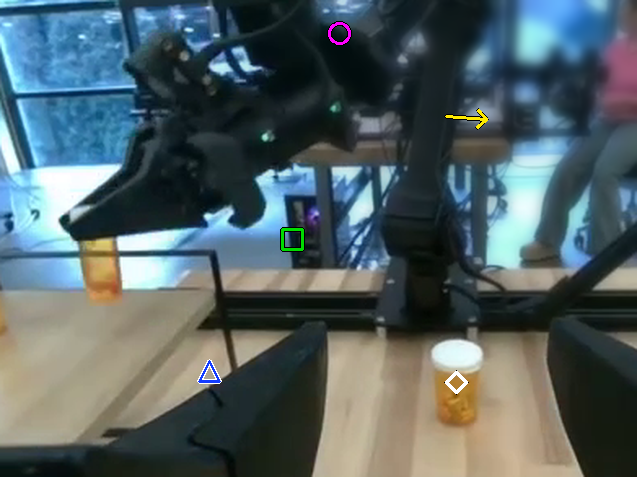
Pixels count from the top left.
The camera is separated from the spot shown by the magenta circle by 0.391 metres.
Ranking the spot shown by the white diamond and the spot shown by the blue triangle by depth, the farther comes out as the spot shown by the blue triangle.
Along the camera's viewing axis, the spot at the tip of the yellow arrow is 2.051 metres out.
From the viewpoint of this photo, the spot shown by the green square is 2.701 metres away.
